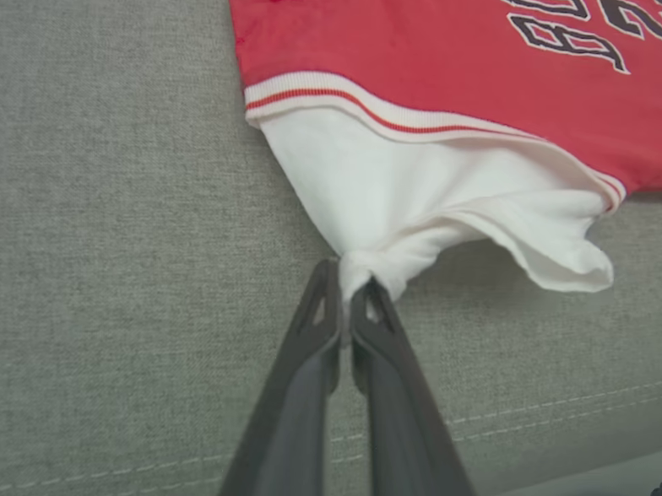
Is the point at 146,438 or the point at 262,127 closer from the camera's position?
the point at 146,438

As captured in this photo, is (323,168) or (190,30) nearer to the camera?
(323,168)

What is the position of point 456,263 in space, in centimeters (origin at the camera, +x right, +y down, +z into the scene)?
(4.9, 0.6, 16.0)

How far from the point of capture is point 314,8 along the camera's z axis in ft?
0.60

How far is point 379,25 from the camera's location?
0.19 meters

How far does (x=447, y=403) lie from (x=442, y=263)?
0.05 m

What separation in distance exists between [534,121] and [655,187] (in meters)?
0.07

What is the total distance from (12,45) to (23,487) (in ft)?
0.50

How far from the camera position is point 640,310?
0.17 metres

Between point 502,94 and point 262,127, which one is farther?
point 502,94

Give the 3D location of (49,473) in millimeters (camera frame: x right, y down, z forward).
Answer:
(-78, 63, 111)

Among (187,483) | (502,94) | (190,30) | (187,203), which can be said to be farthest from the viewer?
(502,94)

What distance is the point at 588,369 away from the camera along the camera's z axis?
161 mm

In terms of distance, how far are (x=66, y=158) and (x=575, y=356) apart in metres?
0.20

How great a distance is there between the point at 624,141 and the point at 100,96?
0.23 meters

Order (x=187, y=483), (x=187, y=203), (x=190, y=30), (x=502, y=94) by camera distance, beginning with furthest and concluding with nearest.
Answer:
(x=502, y=94), (x=190, y=30), (x=187, y=203), (x=187, y=483)

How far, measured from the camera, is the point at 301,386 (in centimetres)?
7.0

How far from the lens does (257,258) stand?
5.63 inches

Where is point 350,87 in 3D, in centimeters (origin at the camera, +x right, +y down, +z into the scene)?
(0.8, -6.4, 16.3)

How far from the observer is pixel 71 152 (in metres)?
0.14

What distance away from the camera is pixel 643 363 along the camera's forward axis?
0.551ft

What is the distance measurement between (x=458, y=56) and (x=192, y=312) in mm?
166

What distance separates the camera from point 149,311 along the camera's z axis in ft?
0.43
